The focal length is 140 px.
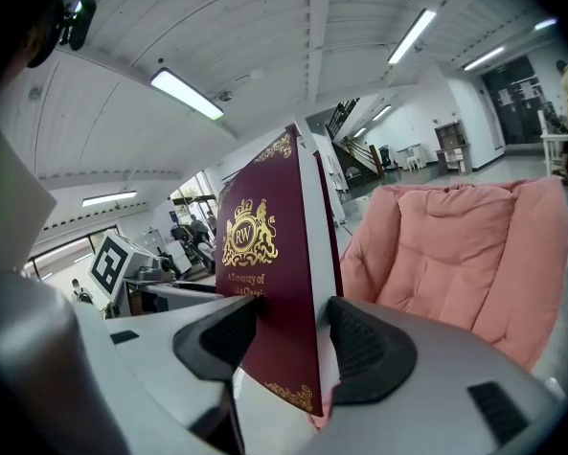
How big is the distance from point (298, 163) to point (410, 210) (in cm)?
50.5

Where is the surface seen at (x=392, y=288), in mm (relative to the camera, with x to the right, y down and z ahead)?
(392, 227, 422)

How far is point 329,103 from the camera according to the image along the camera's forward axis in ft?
8.482

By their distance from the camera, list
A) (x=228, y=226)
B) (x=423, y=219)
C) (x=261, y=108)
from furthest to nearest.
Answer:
(x=261, y=108) > (x=423, y=219) > (x=228, y=226)

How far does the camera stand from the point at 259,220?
0.109m

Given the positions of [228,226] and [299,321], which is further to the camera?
[228,226]

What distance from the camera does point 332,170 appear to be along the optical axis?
454.3 cm

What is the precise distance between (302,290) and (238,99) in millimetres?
3023

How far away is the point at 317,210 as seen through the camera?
98 mm

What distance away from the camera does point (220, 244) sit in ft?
0.448

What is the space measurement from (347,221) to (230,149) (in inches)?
126.96

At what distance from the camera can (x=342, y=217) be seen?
2970 millimetres

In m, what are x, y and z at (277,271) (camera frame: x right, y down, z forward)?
(-0.005, 0.030, 0.095)

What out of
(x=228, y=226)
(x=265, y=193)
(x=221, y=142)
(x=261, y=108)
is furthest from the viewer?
(x=221, y=142)

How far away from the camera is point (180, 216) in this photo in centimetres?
509.7

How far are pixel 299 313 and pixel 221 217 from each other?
0.112 meters

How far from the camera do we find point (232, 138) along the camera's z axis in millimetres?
2833

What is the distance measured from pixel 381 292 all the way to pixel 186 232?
5.689 m

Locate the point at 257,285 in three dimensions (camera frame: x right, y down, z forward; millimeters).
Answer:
(-20, 44, 104)

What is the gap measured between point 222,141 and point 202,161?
806mm

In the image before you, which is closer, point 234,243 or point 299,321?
point 299,321

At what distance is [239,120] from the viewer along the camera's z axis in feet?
8.414

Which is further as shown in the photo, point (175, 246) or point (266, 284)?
point (175, 246)
